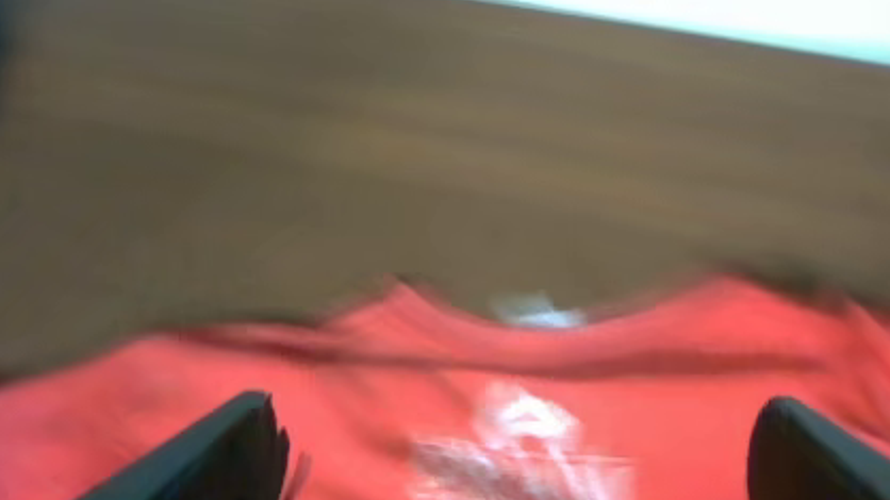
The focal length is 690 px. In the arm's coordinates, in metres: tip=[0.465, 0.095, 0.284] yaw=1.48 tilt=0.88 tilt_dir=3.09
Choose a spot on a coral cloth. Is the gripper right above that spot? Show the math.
Coral cloth: at (503, 443)
Spot straight below the gripper: (539, 488)
Error right in the image ≈ -0.019 m
Error up in the image ≈ 0.021 m
Image right, in the arm's axes = (cos(yaw), sin(yaw)) = (cos(1.48), sin(1.48)) = (0.091, 0.996)
Image up, in the arm's axes = (-sin(yaw), cos(yaw)) = (-0.996, 0.091)
Move = error right × image right + error up × image up = -0.019 × (0.091, 0.996) + 0.021 × (-0.996, 0.091) = (-0.023, -0.017) m
Goal = tip + move = (0.465, 0.095) + (-0.023, -0.017) = (0.442, 0.078) m
Length of the move = √((-0.023)² + (-0.017)²) = 0.029 m
Lined up (within 0.02 m)? 0.029 ≥ 0.02, so no
